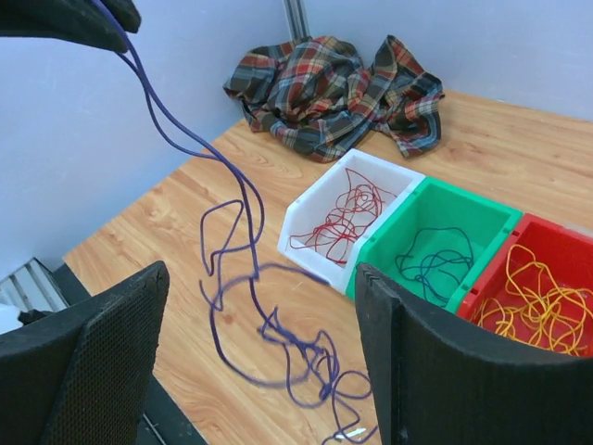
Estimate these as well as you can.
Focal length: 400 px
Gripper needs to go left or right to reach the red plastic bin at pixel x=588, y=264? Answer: right
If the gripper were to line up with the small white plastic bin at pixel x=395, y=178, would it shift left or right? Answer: right
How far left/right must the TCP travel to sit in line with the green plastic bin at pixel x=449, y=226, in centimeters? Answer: right by 23.1 centimeters
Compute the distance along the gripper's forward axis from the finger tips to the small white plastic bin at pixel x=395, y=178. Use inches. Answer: 12.3 inches
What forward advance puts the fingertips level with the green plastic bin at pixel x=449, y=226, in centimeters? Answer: 25.1 centimeters
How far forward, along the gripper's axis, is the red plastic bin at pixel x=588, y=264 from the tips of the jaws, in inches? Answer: 5.9 inches
